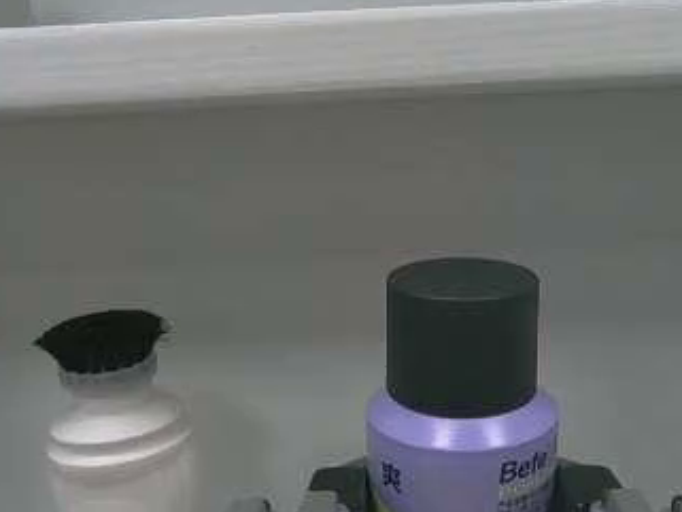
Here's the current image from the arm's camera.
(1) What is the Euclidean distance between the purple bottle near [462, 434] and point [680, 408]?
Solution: Roughly 14.9 cm.
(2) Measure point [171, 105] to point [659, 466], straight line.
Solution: Roughly 20.3 cm.
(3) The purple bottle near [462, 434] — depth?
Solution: Roughly 16.9 cm.
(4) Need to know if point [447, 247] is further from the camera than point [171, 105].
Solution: Yes.
